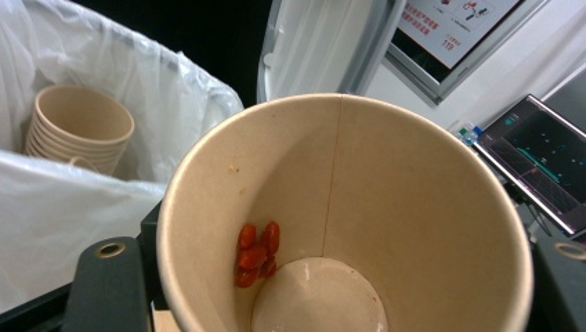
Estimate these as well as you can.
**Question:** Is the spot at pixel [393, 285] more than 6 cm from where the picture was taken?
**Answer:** Yes

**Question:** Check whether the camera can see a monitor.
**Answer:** Yes

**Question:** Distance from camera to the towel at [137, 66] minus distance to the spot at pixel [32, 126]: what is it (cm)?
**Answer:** Towel not visible

